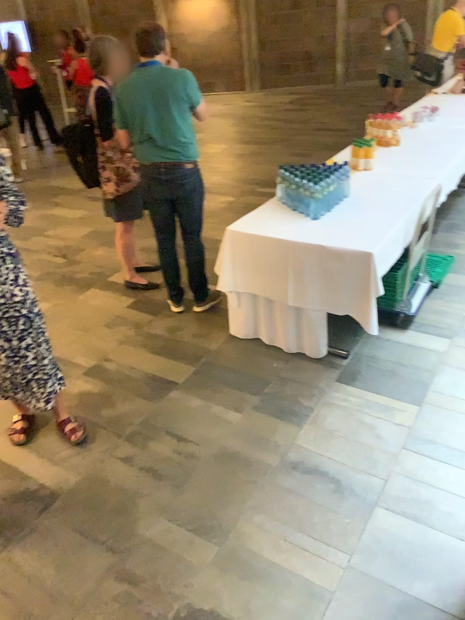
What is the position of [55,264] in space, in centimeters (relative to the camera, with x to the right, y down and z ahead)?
(-152, -34, 445)

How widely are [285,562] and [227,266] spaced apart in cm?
156

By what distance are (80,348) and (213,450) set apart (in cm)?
129

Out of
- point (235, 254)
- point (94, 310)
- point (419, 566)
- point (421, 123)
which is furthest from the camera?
point (421, 123)

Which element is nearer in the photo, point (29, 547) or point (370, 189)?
point (29, 547)

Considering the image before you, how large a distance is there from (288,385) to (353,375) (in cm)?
37

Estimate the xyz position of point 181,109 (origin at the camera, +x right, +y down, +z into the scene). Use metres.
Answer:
(-0.29, -1.13, 2.99)

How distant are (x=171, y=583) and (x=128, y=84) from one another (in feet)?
8.06

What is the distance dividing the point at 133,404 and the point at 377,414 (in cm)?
128

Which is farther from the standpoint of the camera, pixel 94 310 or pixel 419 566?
pixel 94 310

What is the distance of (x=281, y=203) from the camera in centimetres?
305

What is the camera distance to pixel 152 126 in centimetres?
291

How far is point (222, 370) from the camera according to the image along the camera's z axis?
2969 mm

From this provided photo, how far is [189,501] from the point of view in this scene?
220 cm

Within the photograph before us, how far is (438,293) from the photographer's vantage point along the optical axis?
141 inches

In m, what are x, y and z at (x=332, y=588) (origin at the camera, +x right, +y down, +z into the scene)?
(0.35, 1.01, 1.82)

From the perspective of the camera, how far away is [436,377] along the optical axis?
2754mm

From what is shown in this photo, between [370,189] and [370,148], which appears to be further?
[370,148]

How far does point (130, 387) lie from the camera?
291 cm

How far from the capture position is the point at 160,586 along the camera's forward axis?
6.18 ft

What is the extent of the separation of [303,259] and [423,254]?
64.1 inches

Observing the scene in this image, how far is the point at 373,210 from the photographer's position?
294 centimetres

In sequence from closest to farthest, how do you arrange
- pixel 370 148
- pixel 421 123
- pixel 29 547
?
pixel 29 547, pixel 370 148, pixel 421 123
